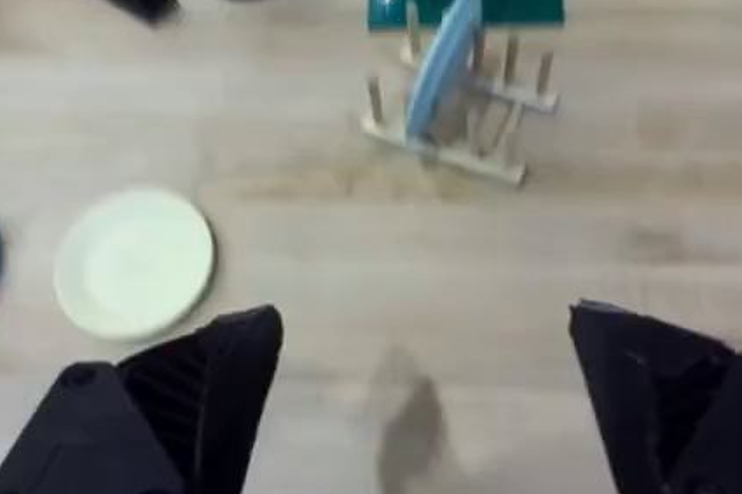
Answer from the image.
The pale blue plate at 444,60 — depth? Answer: Approx. 387 millimeters
Let me know the depth of the cream-yellow plate at 137,260. Answer: Approx. 461 millimeters
Jaw opening for the cream-yellow plate at 137,260? Answer: Approx. 117 millimeters
